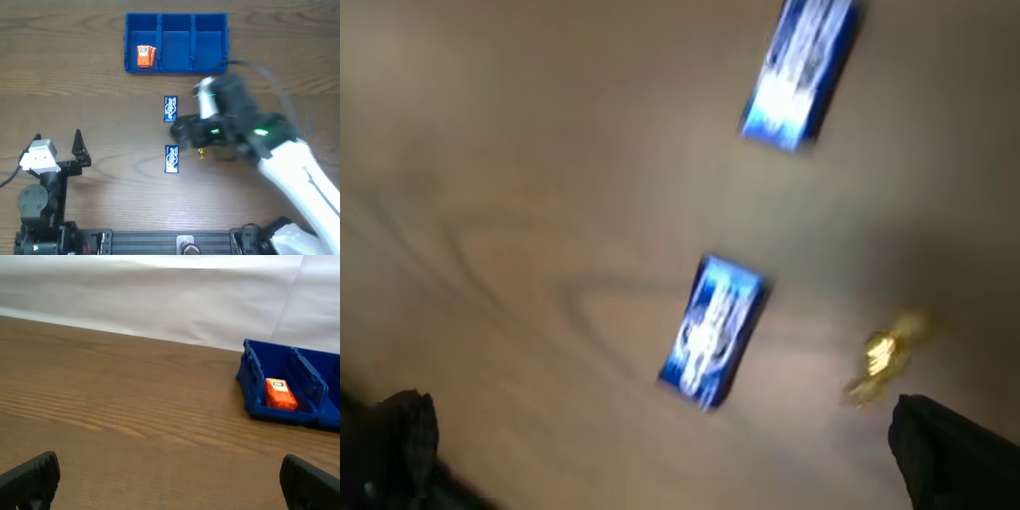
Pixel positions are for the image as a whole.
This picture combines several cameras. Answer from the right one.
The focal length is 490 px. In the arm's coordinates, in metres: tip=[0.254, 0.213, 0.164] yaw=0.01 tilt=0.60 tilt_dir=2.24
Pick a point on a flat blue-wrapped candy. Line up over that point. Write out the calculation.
Flat blue-wrapped candy: at (713, 330)
Spot straight below the gripper: (799, 292)
Offset right in the image ≈ -0.041 m
Offset up in the image ≈ -0.021 m
Image right, in the arm's axes = (cos(yaw), sin(yaw)) = (cos(0.01), sin(0.01)) = (1.000, 0.010)
Image up, in the arm's axes = (-sin(yaw), cos(yaw)) = (-0.010, 1.000)
Move = offset right * image right + offset up * image up = -0.041 * (1.000, 0.010) + (-0.021) * (-0.010, 1.000) = (-0.041, -0.021) m
Goal = tip + move = (0.254, 0.213) + (-0.041, -0.021) = (0.213, 0.192) m
Length of the move = sqrt((-0.041)^2 + (-0.021)^2) = 0.046 m
Lined up already (within 0.02 m)? 0.046 >= 0.02, so no
